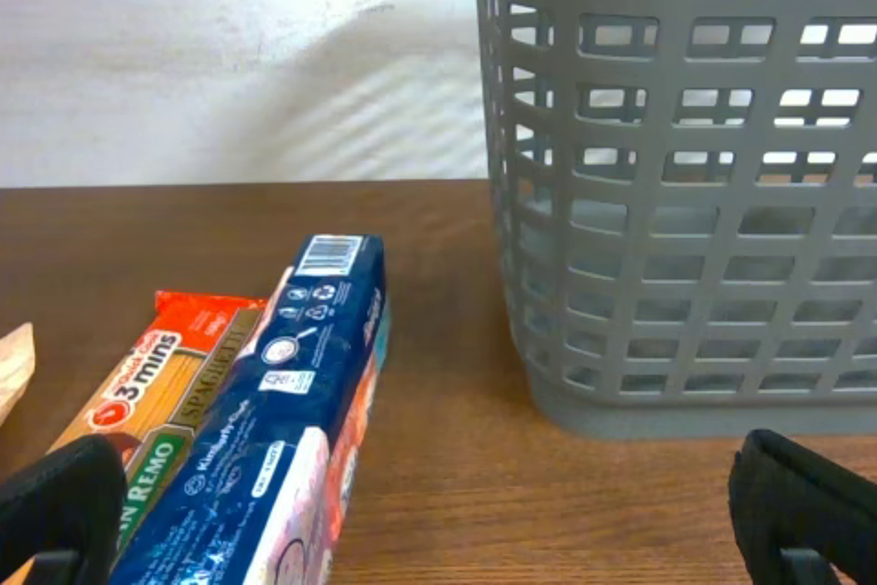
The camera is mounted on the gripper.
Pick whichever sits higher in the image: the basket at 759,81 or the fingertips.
The basket at 759,81 is higher in the image.
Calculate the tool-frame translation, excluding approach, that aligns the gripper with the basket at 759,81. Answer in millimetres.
Move 101 mm right and 39 mm up.
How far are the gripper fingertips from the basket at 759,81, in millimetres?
I estimate 166 mm.
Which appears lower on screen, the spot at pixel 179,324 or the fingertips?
The fingertips are lower in the photo.
